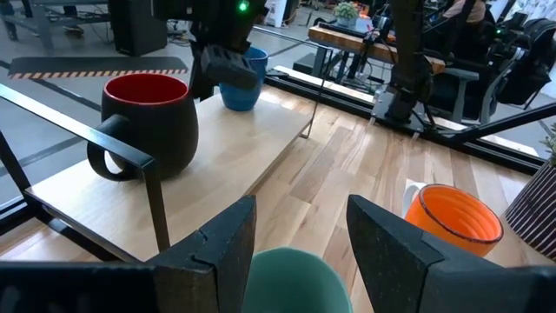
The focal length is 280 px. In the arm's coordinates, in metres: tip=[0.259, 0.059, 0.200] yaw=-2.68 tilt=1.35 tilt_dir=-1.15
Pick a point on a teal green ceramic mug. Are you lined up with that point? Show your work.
Teal green ceramic mug: at (294, 283)
Going straight down, the gripper lands: below the image
Offset right in the image ≈ 0.025 m
Offset up in the image ≈ 0.062 m
Image right, in the arm's axes = (cos(yaw), sin(yaw)) = (cos(-2.68), sin(-2.68)) = (-0.895, -0.445)
Image up, in the arm's axes = (-sin(yaw), cos(yaw)) = (0.445, -0.895)
Move = offset right × image right + offset up × image up = 0.025 × (-0.895, -0.445) + 0.062 × (0.445, -0.895) = (0.005, -0.067) m
Target = tip + move = (0.259, 0.059) + (0.005, -0.067) = (0.264, -0.008) m
Length of the move = √(0.005² + (-0.067)²) = 0.067 m
Lined up (within 0.02 m)? 0.067 ≥ 0.02, so no
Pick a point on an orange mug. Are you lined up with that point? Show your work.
Orange mug: at (445, 211)
Going straight down, the gripper lands: below the image
Offset right in the image ≈ 0.215 m
Offset up in the image ≈ 0.170 m
Image right, in the arm's axes = (cos(yaw), sin(yaw)) = (cos(-2.68), sin(-2.68)) = (-0.895, -0.445)
Image up, in the arm's axes = (-sin(yaw), cos(yaw)) = (0.445, -0.895)
Move = offset right × image right + offset up × image up = 0.215 × (-0.895, -0.445) + 0.170 × (0.445, -0.895) = (-0.117, -0.248) m
Target = tip + move = (0.259, 0.059) + (-0.117, -0.248) = (0.142, -0.189) m
Length of the move = √((-0.117)² + (-0.248)²) = 0.274 m
Lined up (within 0.02 m)? 0.274 ≥ 0.02, so no
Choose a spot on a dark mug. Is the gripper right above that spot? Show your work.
Dark mug: at (149, 113)
Going straight down, the gripper lands: below the image
Offset right in the image ≈ -0.129 m
Offset up in the image ≈ 0.170 m
Image right, in the arm's axes = (cos(yaw), sin(yaw)) = (cos(-2.68), sin(-2.68)) = (-0.895, -0.445)
Image up, in the arm's axes = (-sin(yaw), cos(yaw)) = (0.445, -0.895)
Move = offset right × image right + offset up × image up = -0.129 × (-0.895, -0.445) + 0.170 × (0.445, -0.895) = (0.191, -0.095) m
Target = tip + move = (0.259, 0.059) + (0.191, -0.095) = (0.450, -0.036) m
Length of the move = √(0.191² + (-0.095)²) = 0.213 m
Lined up (within 0.02 m)? 0.213 ≥ 0.02, so no
